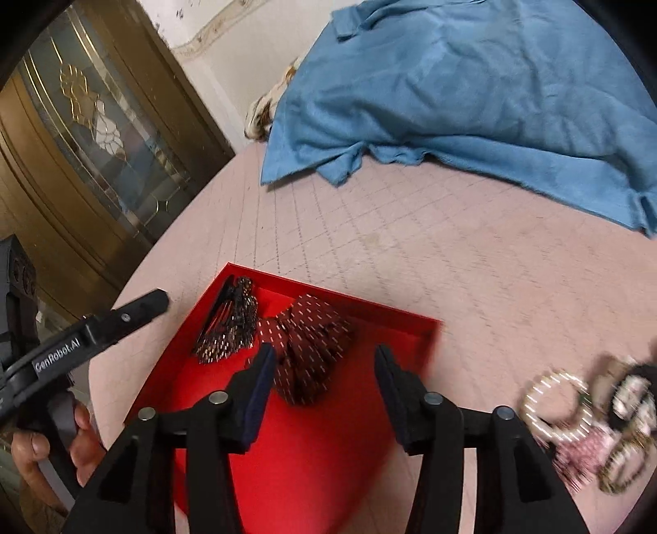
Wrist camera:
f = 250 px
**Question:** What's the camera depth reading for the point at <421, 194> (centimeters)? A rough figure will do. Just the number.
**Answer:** 29

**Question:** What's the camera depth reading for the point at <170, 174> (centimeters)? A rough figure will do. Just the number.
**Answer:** 80

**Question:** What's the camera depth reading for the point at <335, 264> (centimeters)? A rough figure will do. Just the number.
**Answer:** 27

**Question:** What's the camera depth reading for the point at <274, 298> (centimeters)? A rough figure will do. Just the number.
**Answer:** 26

